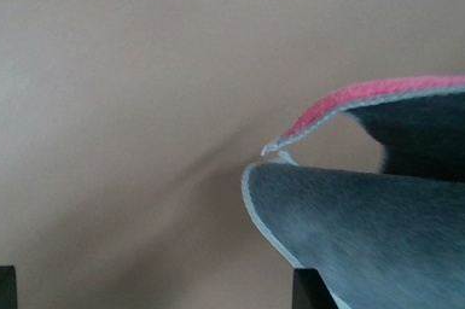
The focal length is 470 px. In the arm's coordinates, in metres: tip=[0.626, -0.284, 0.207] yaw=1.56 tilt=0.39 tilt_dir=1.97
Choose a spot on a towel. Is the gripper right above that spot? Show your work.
Towel: at (424, 229)
Spot straight below the gripper: (77, 200)
Gap right in the image ≈ 0.185 m
Gap up in the image ≈ -0.010 m
Image right, in the arm's axes = (cos(yaw), sin(yaw)) = (cos(1.56), sin(1.56)) = (0.011, 1.000)
Image up, in the arm's axes = (-sin(yaw), cos(yaw)) = (-1.000, 0.011)
Move = gap right · image right + gap up · image up = 0.185 · (0.011, 1.000) + (-0.010) · (-1.000, 0.011) = (0.012, 0.185) m
Target = tip + move = (0.626, -0.284) + (0.012, 0.185) = (0.638, -0.099) m
Distance to move = √(0.012² + 0.185²) = 0.185 m
Lined up (within 0.02 m)? 0.185 ≥ 0.02, so no
